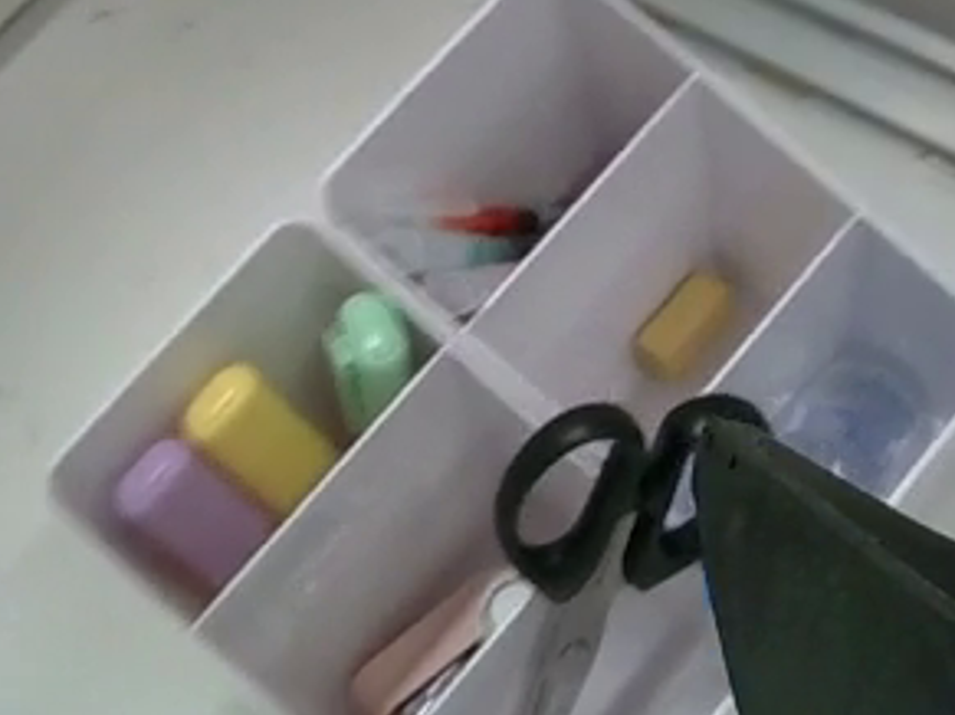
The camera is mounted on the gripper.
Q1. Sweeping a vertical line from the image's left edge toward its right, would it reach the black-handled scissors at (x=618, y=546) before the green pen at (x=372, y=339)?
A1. no

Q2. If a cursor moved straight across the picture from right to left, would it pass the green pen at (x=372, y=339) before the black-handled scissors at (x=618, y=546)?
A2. no

